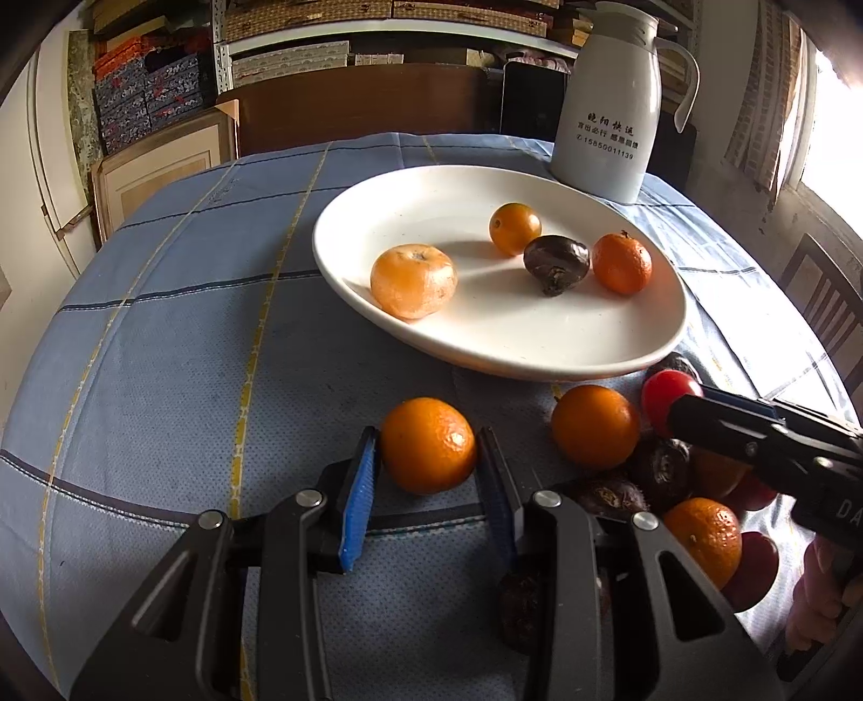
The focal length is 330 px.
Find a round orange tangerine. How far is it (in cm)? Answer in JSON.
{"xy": [428, 444], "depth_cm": 10.4}
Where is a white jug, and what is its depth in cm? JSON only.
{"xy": [612, 105], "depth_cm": 27.1}
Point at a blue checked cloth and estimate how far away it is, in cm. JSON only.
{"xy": [178, 335], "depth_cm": 17.5}
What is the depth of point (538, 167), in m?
0.407
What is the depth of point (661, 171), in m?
0.985
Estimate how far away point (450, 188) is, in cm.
28.0
